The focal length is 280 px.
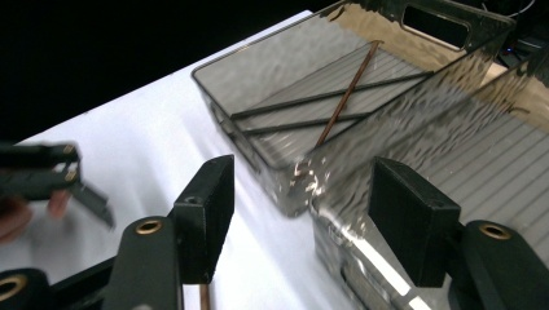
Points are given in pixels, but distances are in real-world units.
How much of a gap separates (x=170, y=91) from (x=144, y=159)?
0.387 feet

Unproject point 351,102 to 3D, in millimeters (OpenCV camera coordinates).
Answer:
(87, -60, 314)

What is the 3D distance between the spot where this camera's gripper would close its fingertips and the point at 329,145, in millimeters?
86

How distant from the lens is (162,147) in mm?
317

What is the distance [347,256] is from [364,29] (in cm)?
32.0

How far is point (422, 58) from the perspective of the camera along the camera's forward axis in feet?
1.09

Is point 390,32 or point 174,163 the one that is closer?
point 174,163

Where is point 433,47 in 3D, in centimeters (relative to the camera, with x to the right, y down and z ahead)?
(18.3, -12.6, 32.0)

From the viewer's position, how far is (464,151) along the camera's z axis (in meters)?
0.26

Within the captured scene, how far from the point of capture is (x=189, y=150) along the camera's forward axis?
308mm

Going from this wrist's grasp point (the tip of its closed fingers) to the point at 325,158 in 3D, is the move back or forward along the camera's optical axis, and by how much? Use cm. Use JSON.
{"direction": "forward", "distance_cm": 8.6}

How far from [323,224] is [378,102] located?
201 mm

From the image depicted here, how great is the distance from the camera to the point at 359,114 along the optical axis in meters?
0.30

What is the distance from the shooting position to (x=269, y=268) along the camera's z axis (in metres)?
0.22

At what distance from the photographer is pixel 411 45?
0.34m

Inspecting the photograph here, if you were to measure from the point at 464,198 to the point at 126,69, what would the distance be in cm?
46.1

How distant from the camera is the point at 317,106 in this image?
31.8cm

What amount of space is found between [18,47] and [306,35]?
1.240 feet

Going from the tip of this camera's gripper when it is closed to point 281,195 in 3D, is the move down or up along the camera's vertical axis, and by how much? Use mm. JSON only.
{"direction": "down", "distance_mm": 21}

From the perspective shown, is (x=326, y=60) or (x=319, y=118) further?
(x=326, y=60)

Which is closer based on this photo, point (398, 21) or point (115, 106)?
point (398, 21)

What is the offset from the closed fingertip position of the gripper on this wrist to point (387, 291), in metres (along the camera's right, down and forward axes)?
(0.044, 0.055, 0.017)

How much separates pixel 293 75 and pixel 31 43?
0.35 meters

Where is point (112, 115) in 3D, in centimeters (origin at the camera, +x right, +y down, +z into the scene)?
(-21.3, -5.4, 36.9)

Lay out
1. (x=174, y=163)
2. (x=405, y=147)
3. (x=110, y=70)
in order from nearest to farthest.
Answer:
1. (x=405, y=147)
2. (x=174, y=163)
3. (x=110, y=70)

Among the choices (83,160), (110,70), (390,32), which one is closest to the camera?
(83,160)

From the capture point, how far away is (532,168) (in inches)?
9.25
